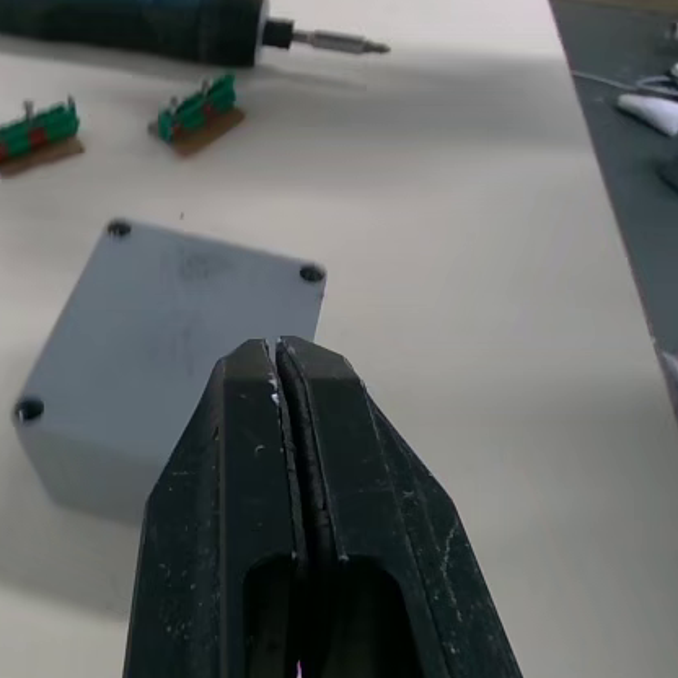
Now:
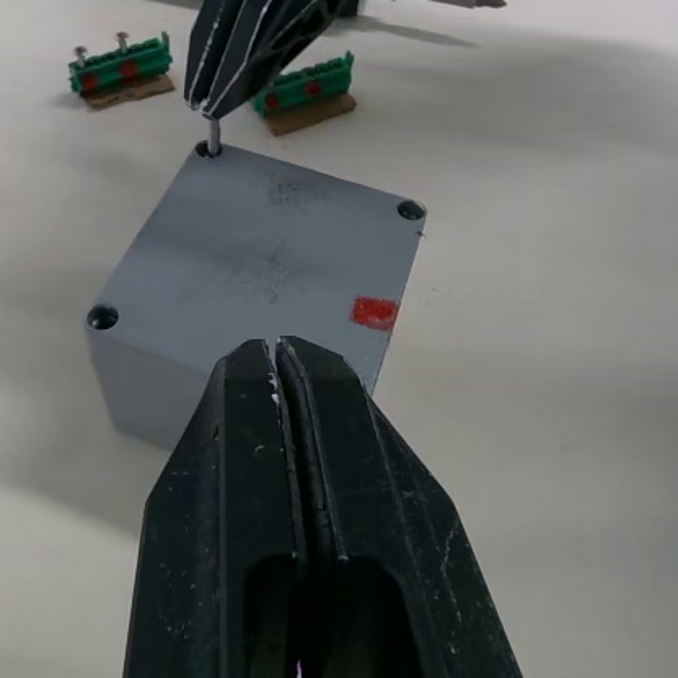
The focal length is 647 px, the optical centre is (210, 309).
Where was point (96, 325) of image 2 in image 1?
[23, 415]
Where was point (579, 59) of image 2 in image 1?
[459, 95]
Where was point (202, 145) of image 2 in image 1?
[113, 223]
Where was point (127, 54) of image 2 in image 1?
[35, 121]
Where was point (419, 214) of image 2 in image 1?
[320, 275]
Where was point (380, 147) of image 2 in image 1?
[285, 195]
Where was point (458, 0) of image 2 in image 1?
[347, 47]
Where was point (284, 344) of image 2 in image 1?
on the gripper
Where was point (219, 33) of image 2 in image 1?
moved
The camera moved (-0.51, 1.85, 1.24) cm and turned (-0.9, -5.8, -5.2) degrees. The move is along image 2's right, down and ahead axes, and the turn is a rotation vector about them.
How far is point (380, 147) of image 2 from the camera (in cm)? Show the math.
Same point in image 1: (285, 195)
Lens distortion: small
Without the rotation = (285, 195) rotated by (0.9, 5.8, 5.2) degrees = (363, 193)
Shift in y = 193 - 147 = 46 px
Pixels from centre = 193 - 309 = -116 px
Depth = (focal length · move down - pixels from centre · move ahead) / shift = (647 · 1.85 - (-116) · 1.24) / 46 = (1196.95 - (-143.84)) / 46 = 1340.79 / 46 = 29.1 cm
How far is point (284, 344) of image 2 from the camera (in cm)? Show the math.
Same point in image 1: it moves with the camera, so can't triangulate
Depth ≈ 8.9 cm
